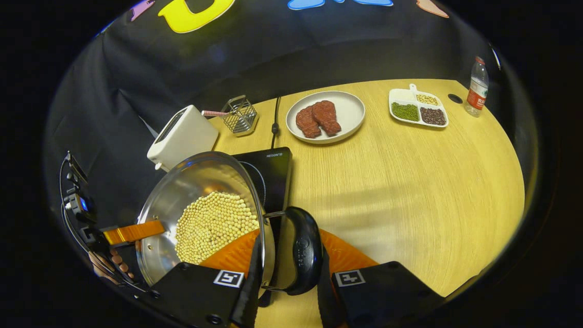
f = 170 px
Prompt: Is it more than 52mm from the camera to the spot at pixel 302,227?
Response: yes

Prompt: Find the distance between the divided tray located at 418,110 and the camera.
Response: about 305mm

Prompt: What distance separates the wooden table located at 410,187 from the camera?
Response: about 241mm

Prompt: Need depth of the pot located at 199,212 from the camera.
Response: about 223mm

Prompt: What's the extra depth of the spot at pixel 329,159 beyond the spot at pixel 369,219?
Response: about 104mm

